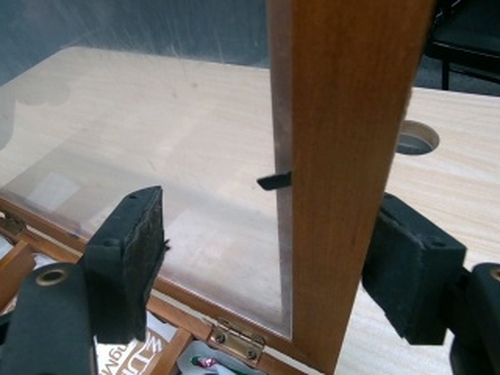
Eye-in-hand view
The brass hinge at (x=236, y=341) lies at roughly 15cm from the camera.
